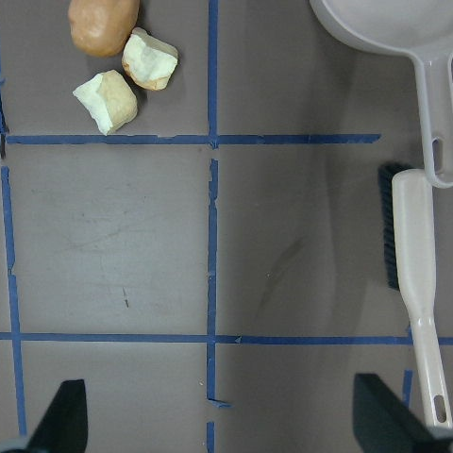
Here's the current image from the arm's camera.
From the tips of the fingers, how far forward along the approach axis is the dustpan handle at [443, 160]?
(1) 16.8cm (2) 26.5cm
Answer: 2
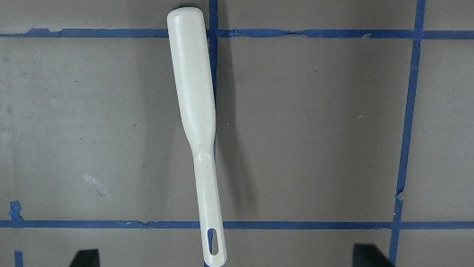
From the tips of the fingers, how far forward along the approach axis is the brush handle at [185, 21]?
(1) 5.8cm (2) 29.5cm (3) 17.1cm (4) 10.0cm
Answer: 2
